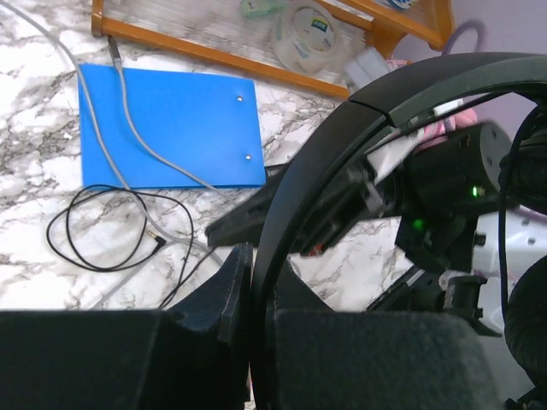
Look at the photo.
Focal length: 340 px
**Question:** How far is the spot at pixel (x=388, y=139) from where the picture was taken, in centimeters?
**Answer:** I'd say 21.7 cm.

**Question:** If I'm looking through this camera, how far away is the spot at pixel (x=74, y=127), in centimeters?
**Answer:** About 38.8 cm from the camera.

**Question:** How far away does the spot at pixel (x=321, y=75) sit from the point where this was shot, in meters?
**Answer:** I'd estimate 0.596 m.

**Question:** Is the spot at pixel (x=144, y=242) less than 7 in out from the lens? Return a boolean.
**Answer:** false

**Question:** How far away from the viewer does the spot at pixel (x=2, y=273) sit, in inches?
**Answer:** It's roughly 13.0 in from the lens.

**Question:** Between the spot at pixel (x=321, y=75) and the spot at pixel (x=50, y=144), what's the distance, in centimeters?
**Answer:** 43.5 cm

